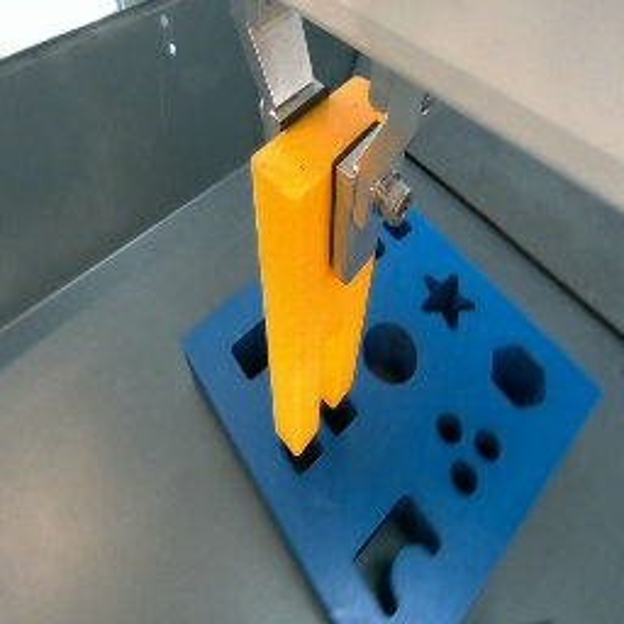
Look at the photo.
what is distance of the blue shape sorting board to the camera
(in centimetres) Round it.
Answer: 27 cm.
